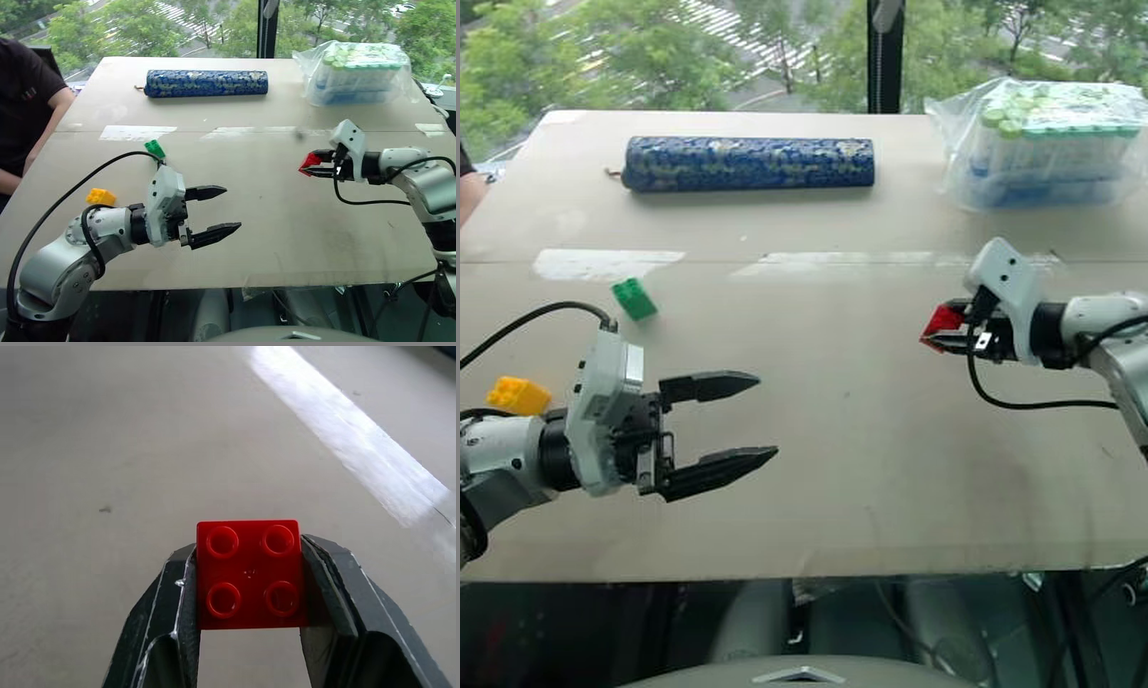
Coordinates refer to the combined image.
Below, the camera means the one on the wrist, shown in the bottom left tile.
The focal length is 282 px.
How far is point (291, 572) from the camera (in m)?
0.08
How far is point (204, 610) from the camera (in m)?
0.08
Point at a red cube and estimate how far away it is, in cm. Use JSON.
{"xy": [249, 574], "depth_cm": 8.1}
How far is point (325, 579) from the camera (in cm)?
6.8
